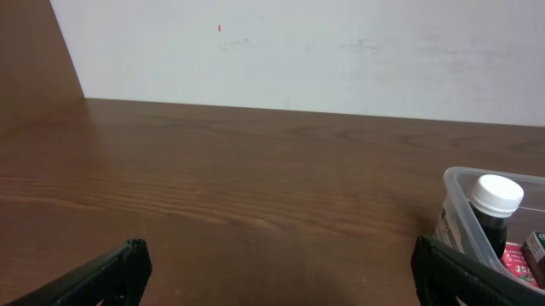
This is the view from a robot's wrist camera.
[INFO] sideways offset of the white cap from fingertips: 17.2 cm to the right
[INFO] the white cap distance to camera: 21.3 cm
